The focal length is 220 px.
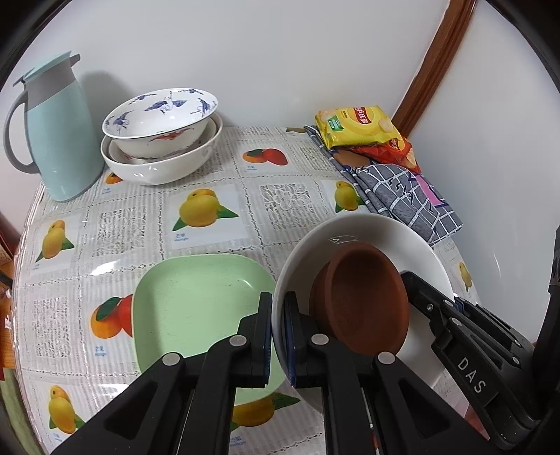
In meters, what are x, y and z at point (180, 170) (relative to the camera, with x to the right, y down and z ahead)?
(-0.127, -0.097, 0.254)

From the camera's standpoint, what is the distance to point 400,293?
4.82 inches

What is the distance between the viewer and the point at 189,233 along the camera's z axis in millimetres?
250

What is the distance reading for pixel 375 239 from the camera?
0.460 ft

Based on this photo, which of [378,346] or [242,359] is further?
[378,346]

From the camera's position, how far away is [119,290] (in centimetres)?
19.3

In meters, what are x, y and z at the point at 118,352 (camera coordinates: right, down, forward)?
(-0.167, 0.115, 0.160)

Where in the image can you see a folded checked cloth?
(403, 196)

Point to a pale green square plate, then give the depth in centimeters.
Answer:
[196,305], 20.0 centimeters

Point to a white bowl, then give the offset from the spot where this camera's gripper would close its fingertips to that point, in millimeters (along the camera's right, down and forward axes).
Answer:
(368, 231), offset (62, -43, 5)

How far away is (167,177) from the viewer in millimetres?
254

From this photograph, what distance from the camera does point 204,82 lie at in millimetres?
307

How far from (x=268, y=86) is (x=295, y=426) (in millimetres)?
562

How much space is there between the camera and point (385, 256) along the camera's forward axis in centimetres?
13.0

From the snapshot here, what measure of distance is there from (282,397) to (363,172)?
1.205 ft

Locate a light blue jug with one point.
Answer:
[53, 133]

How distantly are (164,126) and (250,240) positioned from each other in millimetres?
267

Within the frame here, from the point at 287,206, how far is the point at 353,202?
13.2 cm

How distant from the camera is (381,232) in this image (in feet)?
0.444

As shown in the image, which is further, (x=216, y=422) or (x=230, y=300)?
(x=230, y=300)

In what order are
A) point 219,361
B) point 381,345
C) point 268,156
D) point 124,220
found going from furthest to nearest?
point 268,156 → point 124,220 → point 381,345 → point 219,361
